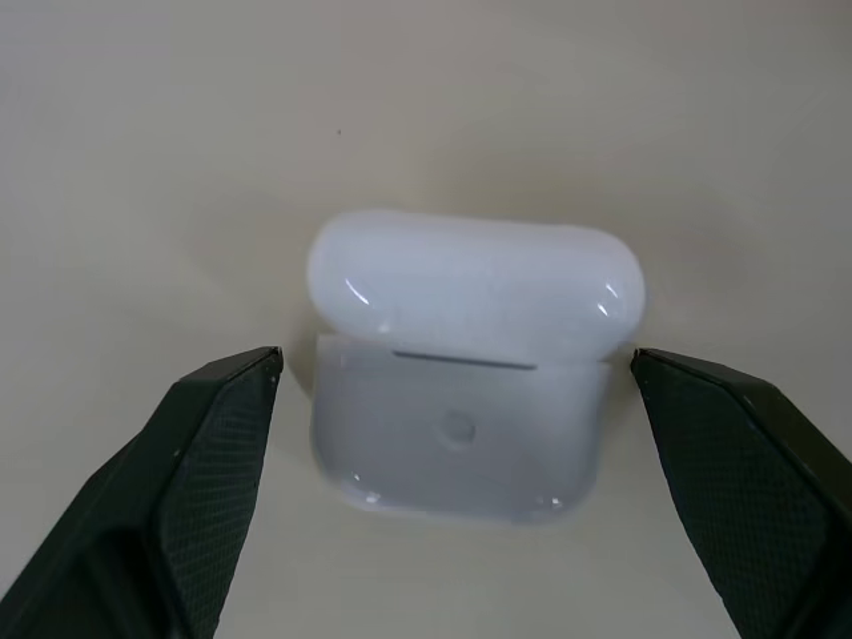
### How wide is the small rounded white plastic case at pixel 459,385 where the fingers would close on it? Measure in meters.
The small rounded white plastic case at pixel 459,385: about 0.049m.

